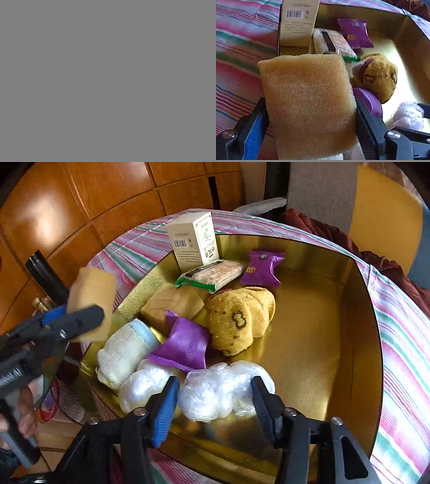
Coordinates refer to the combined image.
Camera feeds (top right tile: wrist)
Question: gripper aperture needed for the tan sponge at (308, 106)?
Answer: 5.4 cm

